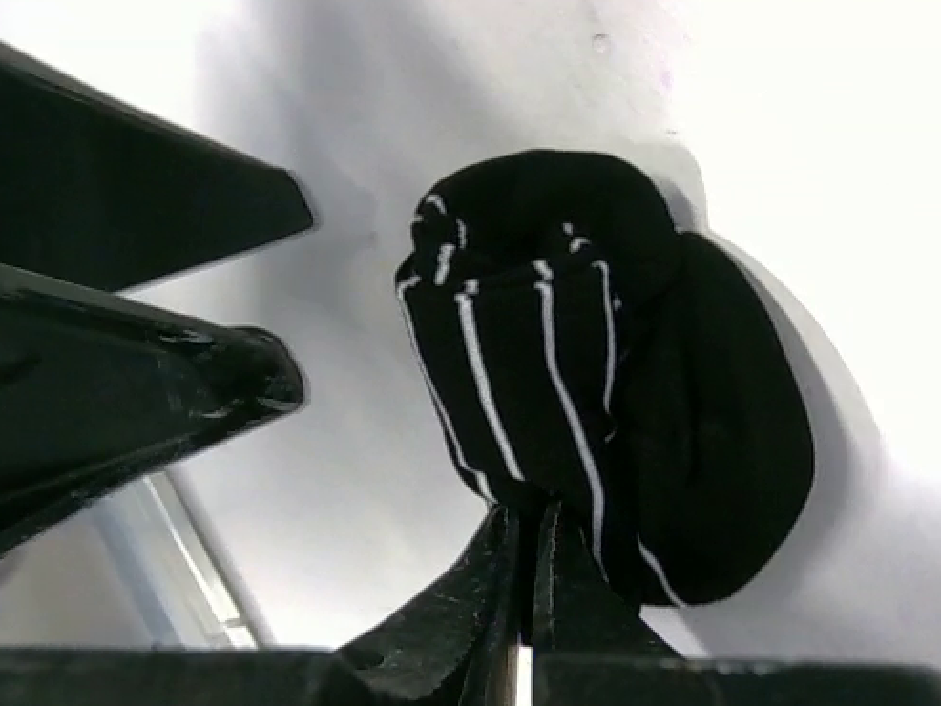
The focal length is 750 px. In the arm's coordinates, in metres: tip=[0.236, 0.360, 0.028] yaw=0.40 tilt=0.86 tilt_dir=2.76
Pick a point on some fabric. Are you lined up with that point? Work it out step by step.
Fabric: pixel (609, 376)
Spot straight below the gripper: (587, 493)
Offset right in the image ≈ 0.019 m
Offset up in the image ≈ 0.032 m
Image right, in the arm's axes = (cos(yaw), sin(yaw)) = (cos(0.40), sin(0.40)) = (0.921, 0.389)
Image up, in the arm's axes = (-sin(yaw), cos(yaw)) = (-0.389, 0.921)
Move = offset right * image right + offset up * image up = 0.019 * (0.921, 0.389) + 0.032 * (-0.389, 0.921) = (0.005, 0.037) m
Goal = tip + move = (0.236, 0.360) + (0.005, 0.037) = (0.241, 0.397) m
Length of the move = sqrt(0.005^2 + 0.037^2) = 0.037 m
Lined up (within 0.02 m)? 0.037 >= 0.02, so no
